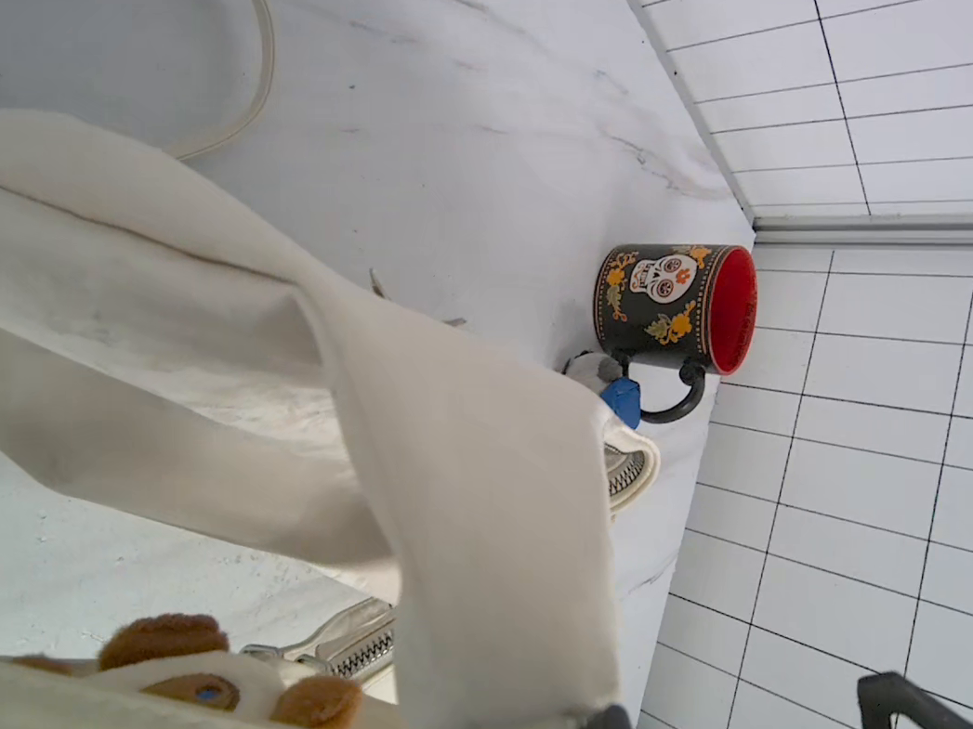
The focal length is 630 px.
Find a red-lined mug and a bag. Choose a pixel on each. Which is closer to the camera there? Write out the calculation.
Red-lined mug: at (677, 295), depth: about 50.3 cm
Bag: at (348, 431), depth: about 10.3 cm
Comparison: 10.3 < 50.3
Closer to the camera: bag
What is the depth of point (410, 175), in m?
0.385
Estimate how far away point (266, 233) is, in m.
0.124
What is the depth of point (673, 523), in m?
0.791
